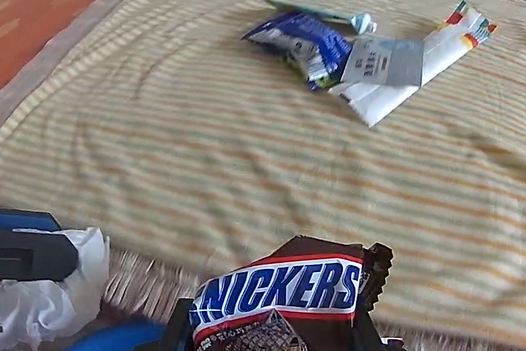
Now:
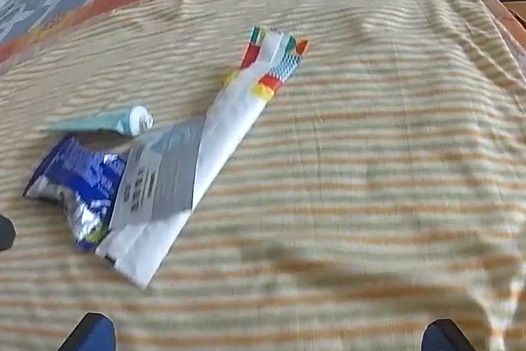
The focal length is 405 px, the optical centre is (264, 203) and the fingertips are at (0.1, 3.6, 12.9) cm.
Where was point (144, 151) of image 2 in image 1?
[372, 44]
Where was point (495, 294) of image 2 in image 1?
out of view
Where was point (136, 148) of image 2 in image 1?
[361, 42]
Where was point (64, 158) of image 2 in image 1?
[300, 23]
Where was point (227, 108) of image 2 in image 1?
[442, 41]
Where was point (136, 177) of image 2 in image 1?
[367, 56]
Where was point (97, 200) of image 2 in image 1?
[329, 60]
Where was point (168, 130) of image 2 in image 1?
[390, 39]
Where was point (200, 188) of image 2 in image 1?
[423, 79]
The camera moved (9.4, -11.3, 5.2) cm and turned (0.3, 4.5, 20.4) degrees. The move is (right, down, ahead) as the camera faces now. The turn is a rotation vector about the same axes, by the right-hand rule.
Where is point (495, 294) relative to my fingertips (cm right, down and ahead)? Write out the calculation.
Match in image 1: out of view, so can't triangulate
Depth by eye ≈ 16.1 cm
Right of the camera ≈ 10.6 cm
Down from the camera ≈ 4.2 cm
Offset = (right, down, depth) - fingertips = (10.6, 4.2, 16.1) - (0.1, 3.6, 12.9) = (10.5, 0.6, 3.2) cm
Would closing now pinch that exact spot? no
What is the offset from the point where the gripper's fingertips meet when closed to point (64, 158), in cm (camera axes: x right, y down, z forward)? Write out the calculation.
Match in image 1: (300, 23)
Lens distortion: too large to triangulate
Depth by eye ≈ 26.3 cm
Right of the camera ≈ -14.3 cm
Down from the camera ≈ -3.3 cm
Offset = (right, down, depth) - fingertips = (-14.3, -3.3, 26.3) - (0.1, 3.6, 12.9) = (-14.4, -6.9, 13.4) cm
Would closing now pinch that exact spot? no
